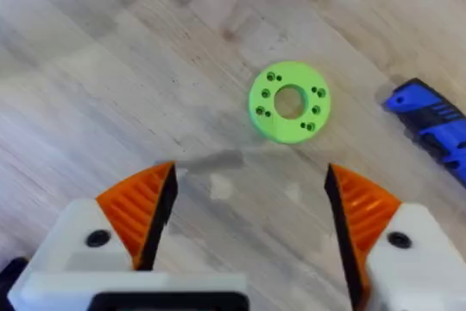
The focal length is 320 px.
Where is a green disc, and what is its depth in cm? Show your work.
Location: (290, 102)
Endpoints: (248, 102), (330, 102)
Size in pixels = 330 - 248 = 82 px
Real size ≈ 8.7 cm
Distance = focal length × real size / size in pixels = 320 × 8.7 / 82 = 34.0 cm
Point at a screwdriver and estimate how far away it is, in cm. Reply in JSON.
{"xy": [452, 142], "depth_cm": 33.2}
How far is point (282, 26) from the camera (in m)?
0.355
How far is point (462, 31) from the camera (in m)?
0.370
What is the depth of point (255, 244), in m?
0.355
